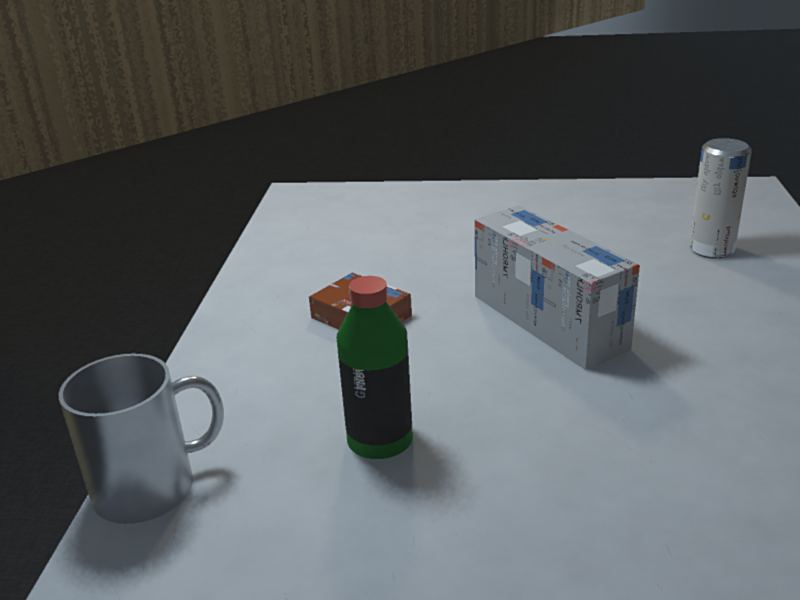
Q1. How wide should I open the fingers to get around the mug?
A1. around 11.8 centimetres

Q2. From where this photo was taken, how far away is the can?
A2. around 96.6 centimetres

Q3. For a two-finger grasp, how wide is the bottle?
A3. around 5.7 centimetres

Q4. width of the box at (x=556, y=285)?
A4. around 11.1 centimetres

